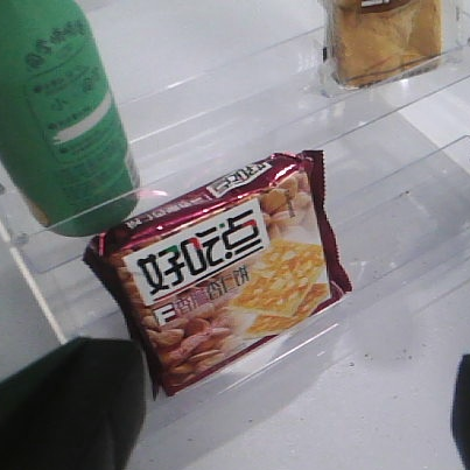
The snack bag at (x=379, y=40) or the green bottle, farther from camera?
The snack bag
Could a parallel gripper set to 30 centimetres close around the red snack pack? (Y/N)
Y
Need depth of the red snack pack from the camera.
Around 33.2 centimetres
